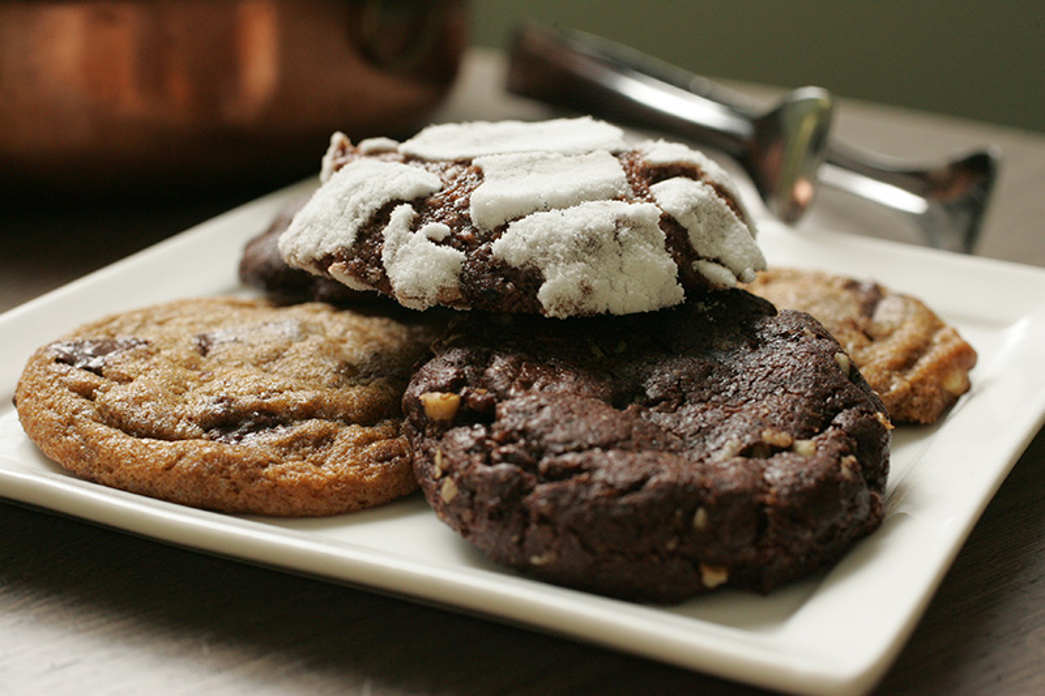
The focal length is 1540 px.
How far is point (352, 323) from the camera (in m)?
0.325
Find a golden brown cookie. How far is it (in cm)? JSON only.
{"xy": [231, 404], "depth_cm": 29.2}
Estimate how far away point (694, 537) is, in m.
0.254
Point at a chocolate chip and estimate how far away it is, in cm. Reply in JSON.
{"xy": [92, 351], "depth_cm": 30.9}
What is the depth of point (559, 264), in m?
0.280
